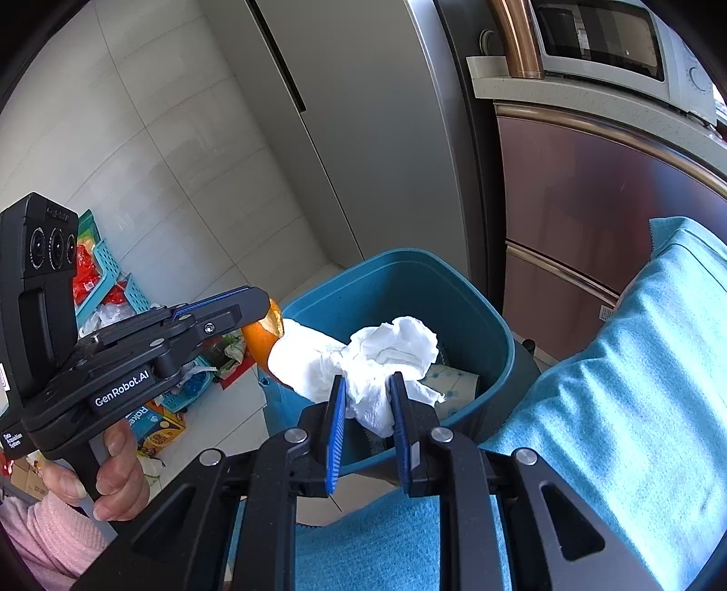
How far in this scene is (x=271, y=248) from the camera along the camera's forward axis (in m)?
1.267

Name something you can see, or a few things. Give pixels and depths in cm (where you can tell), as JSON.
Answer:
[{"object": "teal cloth", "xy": [614, 387]}, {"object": "crumpled white paper tissue", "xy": [386, 355], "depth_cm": 12.7}]

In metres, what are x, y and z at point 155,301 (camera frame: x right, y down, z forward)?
(-0.972, -0.064, 1.029)

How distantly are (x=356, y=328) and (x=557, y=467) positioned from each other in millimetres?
272

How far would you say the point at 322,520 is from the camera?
65.8 centimetres

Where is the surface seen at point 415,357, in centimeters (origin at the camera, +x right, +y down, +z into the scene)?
(2.3, 1.9, 12.5)

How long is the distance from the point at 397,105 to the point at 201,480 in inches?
22.65

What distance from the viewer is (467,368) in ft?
0.906

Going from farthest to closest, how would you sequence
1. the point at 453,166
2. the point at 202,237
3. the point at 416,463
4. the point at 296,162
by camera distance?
the point at 202,237, the point at 296,162, the point at 453,166, the point at 416,463

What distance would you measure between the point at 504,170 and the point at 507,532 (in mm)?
576

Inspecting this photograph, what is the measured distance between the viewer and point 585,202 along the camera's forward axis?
0.339 m

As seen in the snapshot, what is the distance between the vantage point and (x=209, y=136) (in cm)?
83.6

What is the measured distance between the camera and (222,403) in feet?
3.649

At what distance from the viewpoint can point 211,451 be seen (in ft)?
0.217

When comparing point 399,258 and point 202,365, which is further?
point 202,365

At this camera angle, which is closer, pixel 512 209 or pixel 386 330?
pixel 386 330

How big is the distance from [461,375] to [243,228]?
118.6 cm

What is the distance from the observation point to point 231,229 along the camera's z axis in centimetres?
110.9
